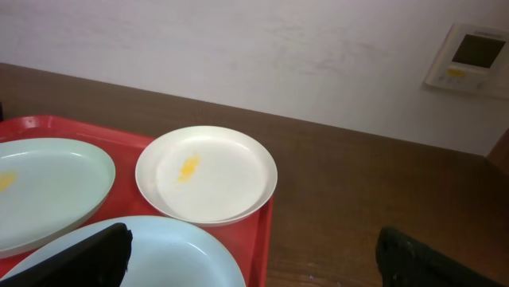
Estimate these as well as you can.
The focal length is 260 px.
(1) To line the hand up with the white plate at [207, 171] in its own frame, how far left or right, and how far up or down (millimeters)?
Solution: Left: 65 mm, down: 120 mm.
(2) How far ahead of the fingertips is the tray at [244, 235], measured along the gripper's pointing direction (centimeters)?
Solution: Approximately 15.3 cm.
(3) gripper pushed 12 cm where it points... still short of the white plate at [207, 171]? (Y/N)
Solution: Y.
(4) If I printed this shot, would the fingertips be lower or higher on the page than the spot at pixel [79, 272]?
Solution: Higher.
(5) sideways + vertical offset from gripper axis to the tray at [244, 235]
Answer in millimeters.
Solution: Left: 10 mm, down: 149 mm.
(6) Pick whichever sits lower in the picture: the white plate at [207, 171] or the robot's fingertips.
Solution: The robot's fingertips.
